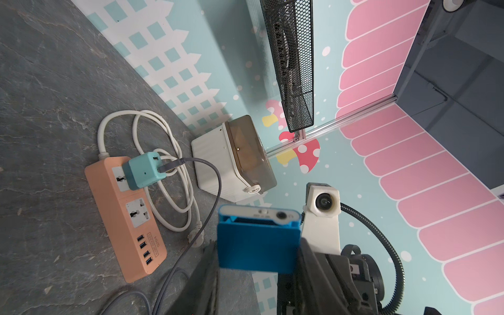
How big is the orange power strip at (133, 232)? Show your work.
Real size ≈ 15.4 cm
Edge pixels: (105, 158), (149, 274)
Size in the image = √((149 − 105)² + (274 − 158)²) = 124 px
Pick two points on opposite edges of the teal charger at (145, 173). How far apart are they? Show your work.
Real size ≈ 4.2 cm
Edge pixels: (138, 156), (150, 185)
Size in the image = √((150 − 138)² + (185 − 156)²) = 31 px
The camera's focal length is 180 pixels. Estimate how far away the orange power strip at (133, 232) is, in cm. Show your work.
Distance from the camera = focal length × real size / size in the image = 180 × 15.4 / 124 = 22.4 cm
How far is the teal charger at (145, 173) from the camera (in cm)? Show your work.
Distance from the camera = focal length × real size / size in the image = 180 × 4.2 / 31 = 24.4 cm
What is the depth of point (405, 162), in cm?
75.1
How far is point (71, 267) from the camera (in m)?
0.182
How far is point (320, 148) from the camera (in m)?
0.895
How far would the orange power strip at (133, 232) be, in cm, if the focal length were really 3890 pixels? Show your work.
Distance from the camera = focal length × real size / size in the image = 3890 × 15.4 / 124 = 483.1 cm
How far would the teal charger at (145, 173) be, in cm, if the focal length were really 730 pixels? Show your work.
Distance from the camera = focal length × real size / size in the image = 730 × 4.2 / 31 = 98.9 cm
